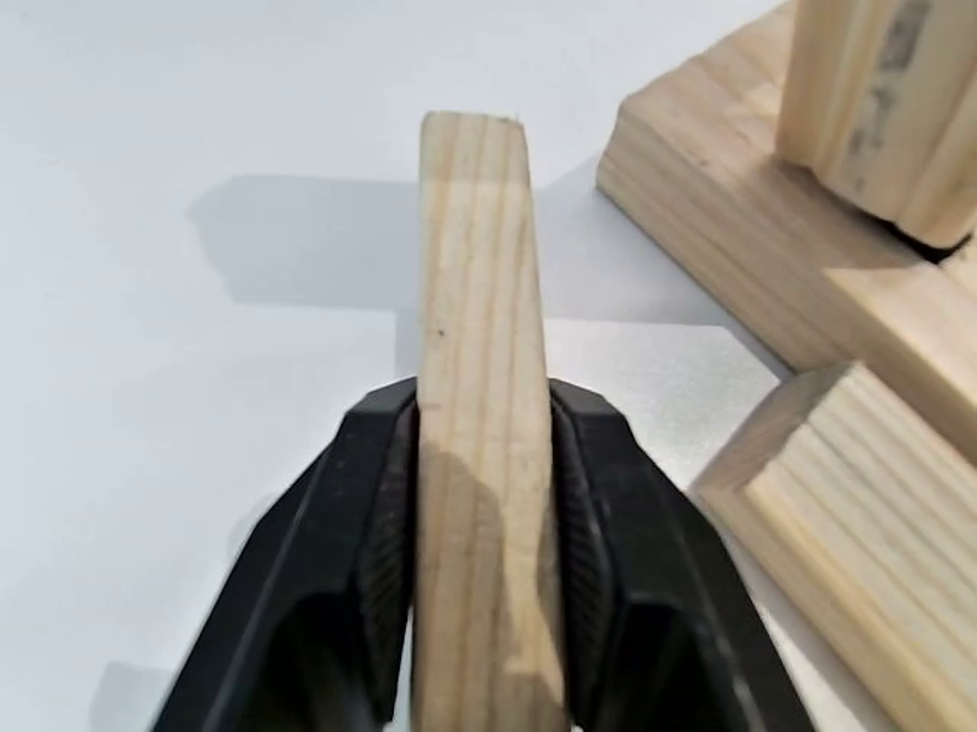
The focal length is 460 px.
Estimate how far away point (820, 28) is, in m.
0.070
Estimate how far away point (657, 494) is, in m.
0.060
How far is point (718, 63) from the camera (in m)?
0.107
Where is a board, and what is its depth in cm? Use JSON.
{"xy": [486, 647], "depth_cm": 6.4}
